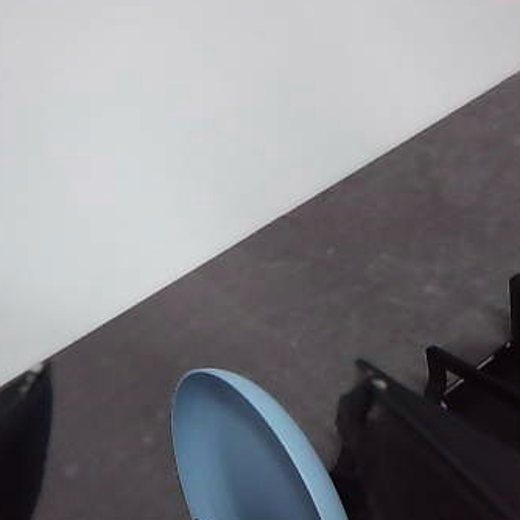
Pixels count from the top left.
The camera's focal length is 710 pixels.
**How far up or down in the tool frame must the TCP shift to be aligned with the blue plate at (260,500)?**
10.5 inches down

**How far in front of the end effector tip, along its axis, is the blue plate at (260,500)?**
11.2 inches

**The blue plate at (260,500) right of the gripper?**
yep

